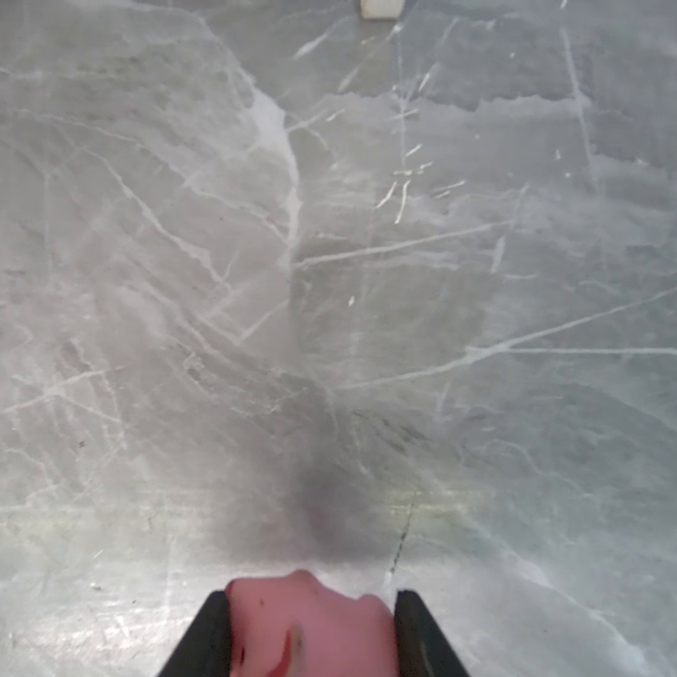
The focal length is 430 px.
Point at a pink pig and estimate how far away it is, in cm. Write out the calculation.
Position in the image: (313, 659)
Opposite edges: (232, 671), (396, 662)
Apparent span = √((396 - 232)² + (671 - 662)²) = 164 px
True span ≈ 3.2 cm
Depth = focal length · true span / apparent span = 430 · 3.2 / 164 = 8.4 cm
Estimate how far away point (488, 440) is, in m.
0.138
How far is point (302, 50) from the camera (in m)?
0.136
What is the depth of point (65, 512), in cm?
13.3
